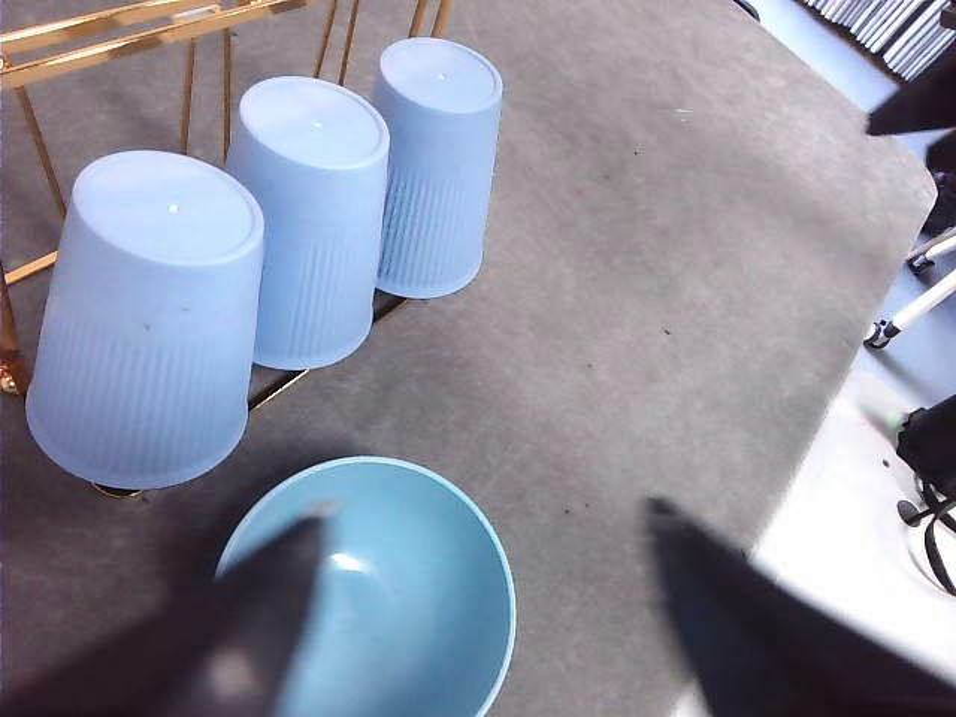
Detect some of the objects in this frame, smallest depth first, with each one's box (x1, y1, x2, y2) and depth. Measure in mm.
light blue plastic cup: [27, 151, 263, 488], 229 mm
light blue plastic cup: [227, 76, 388, 369], 256 mm
light blue plastic cup: [373, 37, 503, 299], 299 mm
light blue bowl: [218, 457, 515, 717], 315 mm

